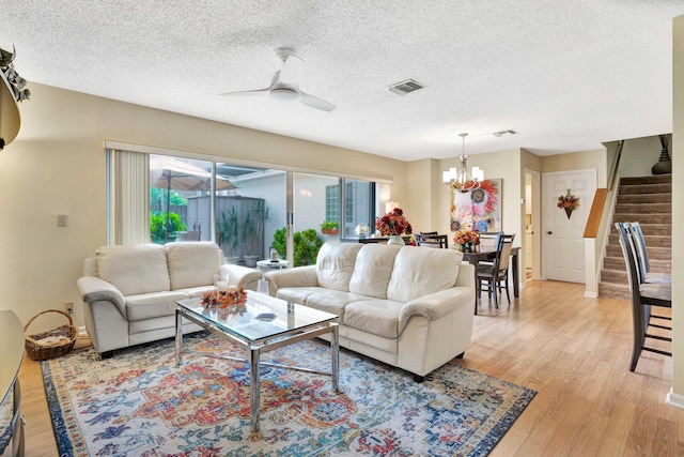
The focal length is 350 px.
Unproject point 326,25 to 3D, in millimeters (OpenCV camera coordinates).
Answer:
(-103, -1353, 2301)

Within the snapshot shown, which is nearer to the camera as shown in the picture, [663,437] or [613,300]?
[663,437]

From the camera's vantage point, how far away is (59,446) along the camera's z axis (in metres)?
1.83

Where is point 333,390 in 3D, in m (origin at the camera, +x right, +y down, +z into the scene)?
(-0.06, 1.12, 2.39)

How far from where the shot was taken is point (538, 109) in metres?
3.97

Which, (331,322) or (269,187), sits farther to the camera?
(269,187)

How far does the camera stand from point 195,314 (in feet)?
8.56

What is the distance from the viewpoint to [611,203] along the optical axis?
594 cm

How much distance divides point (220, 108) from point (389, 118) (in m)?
2.04

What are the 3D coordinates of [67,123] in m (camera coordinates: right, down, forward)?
(-2.74, -1.05, 3.45)

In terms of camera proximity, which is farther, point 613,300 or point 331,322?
point 613,300

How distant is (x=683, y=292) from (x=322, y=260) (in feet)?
9.81

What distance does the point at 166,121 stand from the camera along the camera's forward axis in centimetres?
409

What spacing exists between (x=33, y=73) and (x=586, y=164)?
7889mm

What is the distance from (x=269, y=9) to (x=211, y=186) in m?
2.86

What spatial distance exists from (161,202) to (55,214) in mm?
1023

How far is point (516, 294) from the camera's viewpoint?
205 inches

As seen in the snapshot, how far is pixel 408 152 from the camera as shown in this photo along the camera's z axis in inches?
256

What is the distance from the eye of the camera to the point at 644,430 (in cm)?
196

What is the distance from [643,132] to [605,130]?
0.64 meters

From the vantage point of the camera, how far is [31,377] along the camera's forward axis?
2.62 meters

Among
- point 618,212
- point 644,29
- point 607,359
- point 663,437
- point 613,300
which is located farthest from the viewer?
point 618,212

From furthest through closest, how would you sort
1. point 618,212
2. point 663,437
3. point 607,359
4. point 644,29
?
1. point 618,212
2. point 607,359
3. point 644,29
4. point 663,437
